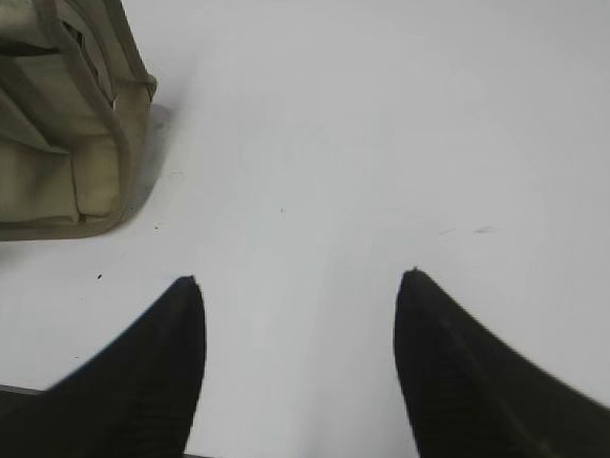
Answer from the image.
Operator: Which lies at the greater depth: the spot at pixel [385, 351] or the spot at pixel [547, 213]?
[A] the spot at pixel [385, 351]
[B] the spot at pixel [547, 213]
Robot: [B] the spot at pixel [547, 213]
Operator: What is the depth value of the yellow bag at [54, 123]?
[A] 35.3 cm
[B] 11.4 cm
[C] 20.0 cm
Robot: [A] 35.3 cm
Operator: Tell me how far into the scene the spot at pixel [113, 36] sits, measured from the camera.
[A] 37.1 cm
[B] 58.8 cm
[C] 14.7 cm
[D] 23.4 cm
Robot: [A] 37.1 cm
Operator: What depth would a depth sensor at the camera report for the spot at pixel [202, 25]?
[A] 53.1 cm
[B] 81.1 cm
Robot: [A] 53.1 cm
